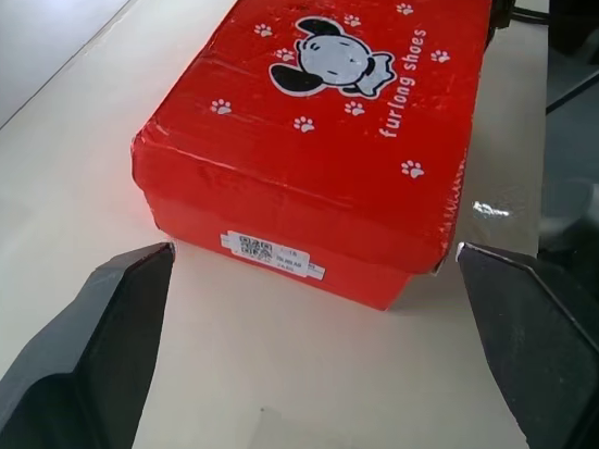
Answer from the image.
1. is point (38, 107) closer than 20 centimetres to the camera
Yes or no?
no
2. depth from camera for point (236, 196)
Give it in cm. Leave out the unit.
19.9
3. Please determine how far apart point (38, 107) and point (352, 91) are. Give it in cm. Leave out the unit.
23.3
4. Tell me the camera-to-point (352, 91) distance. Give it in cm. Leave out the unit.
22.5
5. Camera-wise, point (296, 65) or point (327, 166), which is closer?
point (327, 166)
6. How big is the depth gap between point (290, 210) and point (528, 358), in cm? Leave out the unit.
12.0
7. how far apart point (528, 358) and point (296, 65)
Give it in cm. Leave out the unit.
19.7
